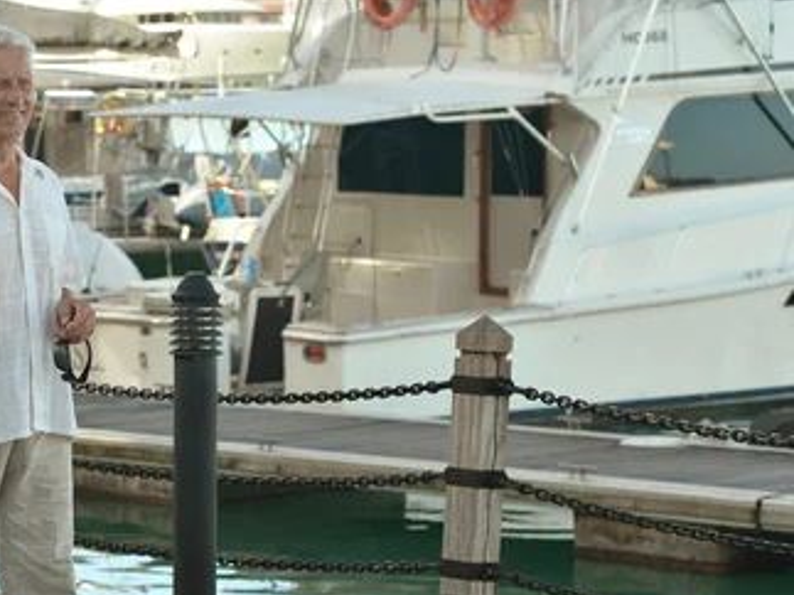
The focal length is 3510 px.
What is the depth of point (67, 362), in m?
8.864
